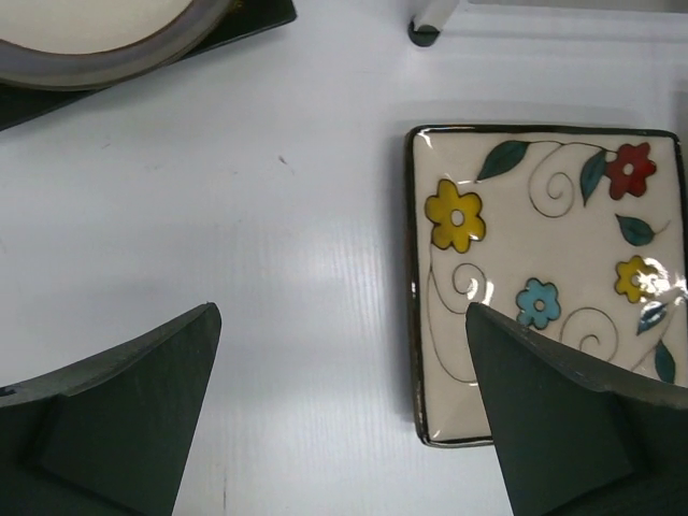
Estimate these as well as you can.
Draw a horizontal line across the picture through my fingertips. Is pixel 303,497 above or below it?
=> Below.
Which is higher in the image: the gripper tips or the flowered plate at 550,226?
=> The flowered plate at 550,226.
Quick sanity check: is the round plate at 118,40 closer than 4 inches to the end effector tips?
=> No.
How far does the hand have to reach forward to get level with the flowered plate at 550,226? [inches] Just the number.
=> 5.0
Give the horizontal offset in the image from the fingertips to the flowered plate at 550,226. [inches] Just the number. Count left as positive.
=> -5.7
